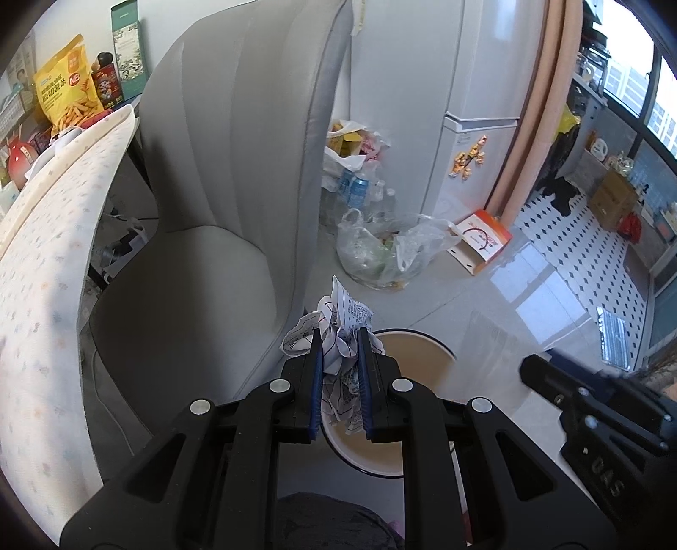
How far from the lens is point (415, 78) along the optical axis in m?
0.60

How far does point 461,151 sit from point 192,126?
2.381 feet

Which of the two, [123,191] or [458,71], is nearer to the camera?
[458,71]

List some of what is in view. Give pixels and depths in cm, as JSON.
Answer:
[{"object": "crumpled printed paper", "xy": [345, 338], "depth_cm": 11.6}, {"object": "round bin", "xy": [426, 346], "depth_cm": 42.1}]

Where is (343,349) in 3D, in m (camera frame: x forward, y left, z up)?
(0.110, -0.002, -0.034)

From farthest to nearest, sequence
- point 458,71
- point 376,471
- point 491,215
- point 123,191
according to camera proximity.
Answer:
point 491,215
point 123,191
point 458,71
point 376,471

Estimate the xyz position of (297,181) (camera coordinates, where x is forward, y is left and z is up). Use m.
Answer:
(0.236, 0.039, 0.085)

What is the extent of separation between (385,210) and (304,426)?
0.97 m

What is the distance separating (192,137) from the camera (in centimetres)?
39.4

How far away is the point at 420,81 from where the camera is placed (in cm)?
59.9

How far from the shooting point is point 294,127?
20.5cm

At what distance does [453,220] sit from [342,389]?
3.408 ft

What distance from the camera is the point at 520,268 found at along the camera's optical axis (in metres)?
1.02

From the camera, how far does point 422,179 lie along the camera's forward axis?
824 mm

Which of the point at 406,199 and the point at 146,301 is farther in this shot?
the point at 406,199

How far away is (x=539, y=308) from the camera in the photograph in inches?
35.28

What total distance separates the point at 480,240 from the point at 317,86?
983 millimetres

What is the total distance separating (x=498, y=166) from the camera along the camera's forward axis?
0.89 m
